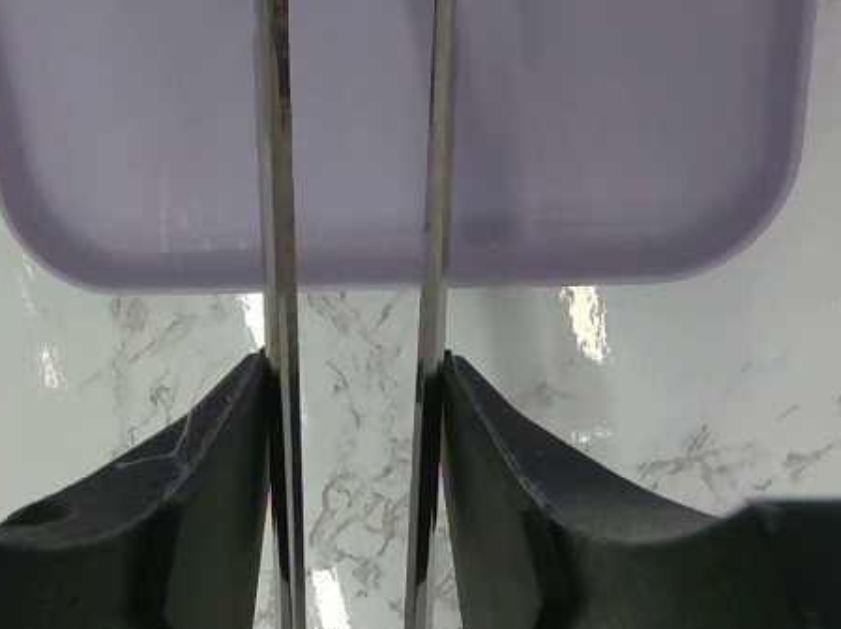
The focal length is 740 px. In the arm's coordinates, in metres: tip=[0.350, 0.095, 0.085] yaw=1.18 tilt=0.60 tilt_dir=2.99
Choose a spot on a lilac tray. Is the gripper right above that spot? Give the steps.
Lilac tray: pixel (635, 25)
Spot straight below the gripper: (394, 275)
Error right in the image ≈ 0.061 m
Error up in the image ≈ 0.070 m
Image right, in the arm's axes = (cos(yaw), sin(yaw)) = (cos(1.18), sin(1.18)) = (0.381, 0.925)
Image up, in the arm's axes = (-sin(yaw), cos(yaw)) = (-0.925, 0.381)
Move = error right × image right + error up × image up = 0.061 × (0.381, 0.925) + 0.070 × (-0.925, 0.381) = (-0.042, 0.083) m
New position = tip + move = (0.350, 0.095) + (-0.042, 0.083) = (0.308, 0.178) m
Length of the move = √((-0.042)² + 0.083²) = 0.093 m
Lined up (within 0.02 m)? 0.093 ≥ 0.02, so no
